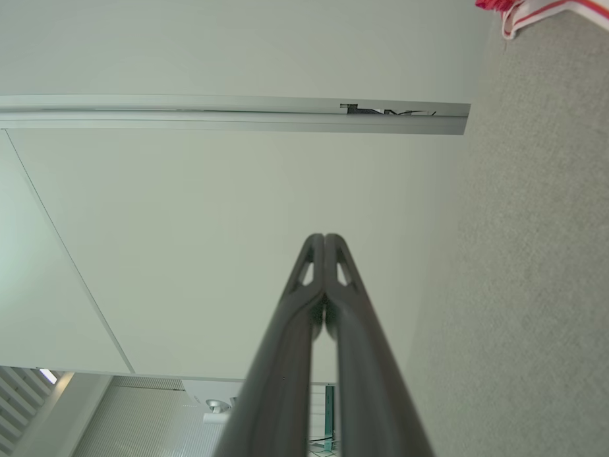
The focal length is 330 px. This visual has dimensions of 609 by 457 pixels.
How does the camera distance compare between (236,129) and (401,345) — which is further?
(401,345)

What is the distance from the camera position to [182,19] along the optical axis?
57.7cm

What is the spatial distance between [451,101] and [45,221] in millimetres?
1028

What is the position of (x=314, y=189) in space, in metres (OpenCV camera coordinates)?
(0.022, -0.095, 0.759)

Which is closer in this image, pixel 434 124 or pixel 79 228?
pixel 434 124

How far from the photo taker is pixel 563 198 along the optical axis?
0.185 meters

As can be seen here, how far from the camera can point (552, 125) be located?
7.69 inches

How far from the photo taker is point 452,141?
0.662 metres

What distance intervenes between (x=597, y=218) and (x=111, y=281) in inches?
44.31

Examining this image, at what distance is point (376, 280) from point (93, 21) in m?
0.852

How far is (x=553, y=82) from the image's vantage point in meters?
0.196

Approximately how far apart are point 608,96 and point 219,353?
4.067 ft

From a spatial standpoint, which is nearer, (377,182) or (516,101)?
(516,101)

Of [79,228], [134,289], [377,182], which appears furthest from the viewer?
[134,289]

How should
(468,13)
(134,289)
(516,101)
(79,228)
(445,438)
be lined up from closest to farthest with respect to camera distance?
(516,101), (445,438), (468,13), (79,228), (134,289)

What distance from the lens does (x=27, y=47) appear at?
0.626 meters

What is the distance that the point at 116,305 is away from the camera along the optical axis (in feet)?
3.485

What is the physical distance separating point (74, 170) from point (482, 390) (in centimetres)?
90.7

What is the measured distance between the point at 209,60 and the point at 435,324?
60.2 centimetres

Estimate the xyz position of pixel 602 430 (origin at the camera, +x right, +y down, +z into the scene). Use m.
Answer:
(0.156, 0.107, 0.154)

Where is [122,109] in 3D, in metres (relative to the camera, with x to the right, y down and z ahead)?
(-0.380, -0.250, 0.693)

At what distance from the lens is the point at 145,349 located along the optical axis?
1186 millimetres

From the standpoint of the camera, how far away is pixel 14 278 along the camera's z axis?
1.011m
